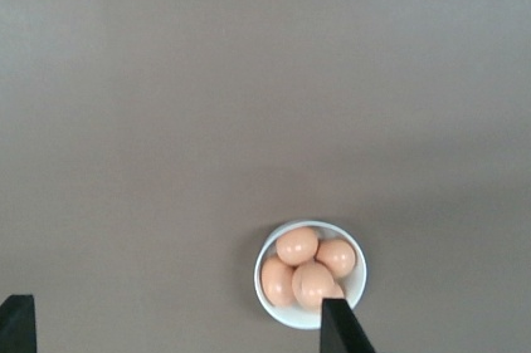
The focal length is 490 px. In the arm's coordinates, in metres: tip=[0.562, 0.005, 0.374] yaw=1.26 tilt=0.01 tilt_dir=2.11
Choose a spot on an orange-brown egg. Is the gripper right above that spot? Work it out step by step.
Orange-brown egg: at (277, 274)
Where the gripper would land: (199, 148)
Gap right in the picture ≈ 0.080 m
Gap up in the picture ≈ -0.129 m
Picture right, in the arm's axes = (cos(yaw), sin(yaw)) = (cos(1.26), sin(1.26)) = (0.306, 0.952)
Picture up, in the arm's axes = (-sin(yaw), cos(yaw)) = (-0.952, 0.306)
Move = gap right × picture right + gap up × picture up = 0.080 × (0.306, 0.952) + (-0.129) × (-0.952, 0.306) = (0.147, 0.037) m
Target = tip + move = (0.562, 0.005) + (0.147, 0.037) = (0.709, 0.042) m
Length of the move = √(0.147² + 0.037²) = 0.152 m
Lined up (within 0.02 m)? 0.152 ≥ 0.02, so no
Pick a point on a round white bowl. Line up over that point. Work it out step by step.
Round white bowl: at (293, 317)
Where the gripper would land: (199, 148)
Gap right in the picture ≈ 0.098 m
Gap up in the picture ≈ -0.178 m
Picture right, in the arm's axes = (cos(yaw), sin(yaw)) = (cos(1.26), sin(1.26)) = (0.306, 0.952)
Picture up, in the arm's axes = (-sin(yaw), cos(yaw)) = (-0.952, 0.306)
Move = gap right × picture right + gap up × picture up = 0.098 × (0.306, 0.952) + (-0.178) × (-0.952, 0.306) = (0.199, 0.039) m
Target = tip + move = (0.562, 0.005) + (0.199, 0.039) = (0.761, 0.044) m
Length of the move = √(0.199² + 0.039²) = 0.203 m
Lined up before the move (within 0.02 m)? 0.203 ≥ 0.02, so no
